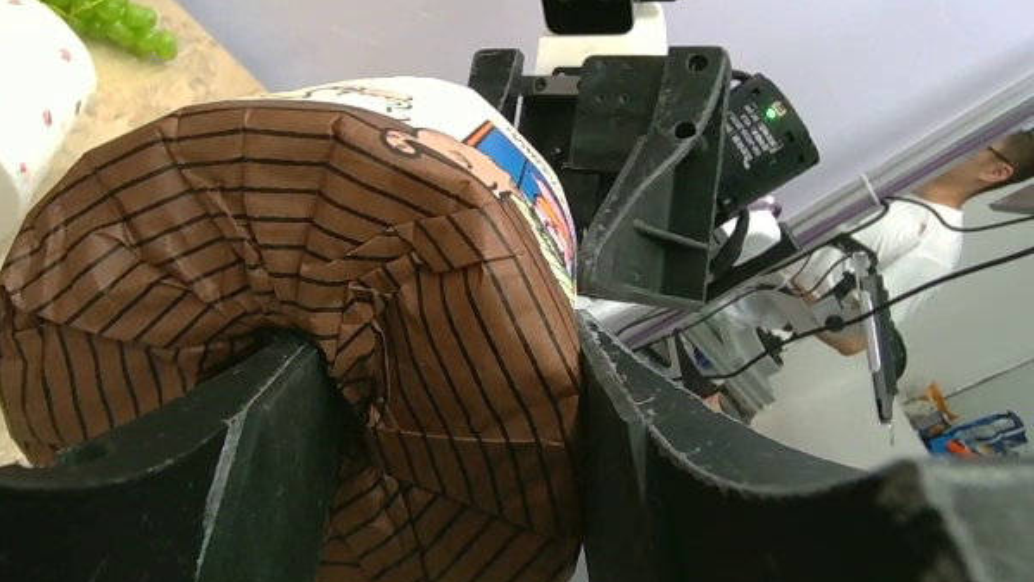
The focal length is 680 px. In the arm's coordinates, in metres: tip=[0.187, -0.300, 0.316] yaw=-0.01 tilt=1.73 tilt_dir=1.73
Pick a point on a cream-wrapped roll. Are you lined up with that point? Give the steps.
Cream-wrapped roll: at (11, 73)
Spot straight below the gripper: (455, 320)
Offset right in the picture ≈ -0.140 m
Offset up in the picture ≈ 0.221 m
Picture right, in the arm's axes = (cos(yaw), sin(yaw)) = (cos(-0.01), sin(-0.01)) = (1.000, -0.010)
Picture up, in the arm's axes = (-sin(yaw), cos(yaw)) = (0.010, 1.000)
Move = offset right · picture right + offset up · picture up = -0.140 · (1.000, -0.010) + 0.221 · (0.010, 1.000) = (-0.138, 0.222) m
New position = tip + move = (0.187, -0.300) + (-0.138, 0.222) = (0.049, -0.078) m
Distance to move = √((-0.138)² + 0.222²) = 0.261 m
Lined up (within 0.02 m)? 0.261 ≥ 0.02, so no
